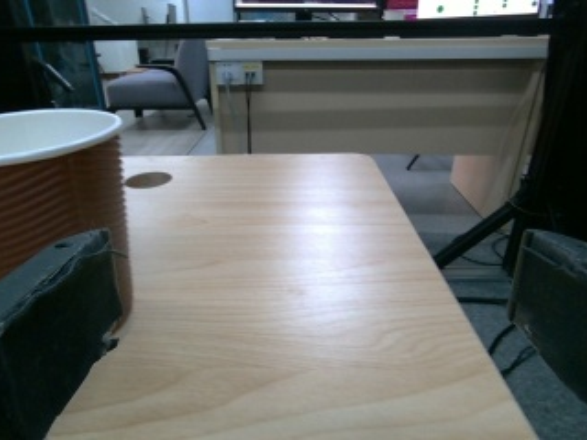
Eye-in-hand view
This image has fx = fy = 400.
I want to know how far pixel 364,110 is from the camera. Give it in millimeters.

Approximately 1506 millimeters.

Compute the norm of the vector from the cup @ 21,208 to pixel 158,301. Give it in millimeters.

Approximately 110 millimeters.

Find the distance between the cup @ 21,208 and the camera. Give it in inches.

Approximately 5.6 inches.

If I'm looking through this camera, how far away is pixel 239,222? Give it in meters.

Approximately 0.331 meters.

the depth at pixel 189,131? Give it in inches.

Approximately 125.4 inches.

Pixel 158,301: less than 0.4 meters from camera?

Yes.

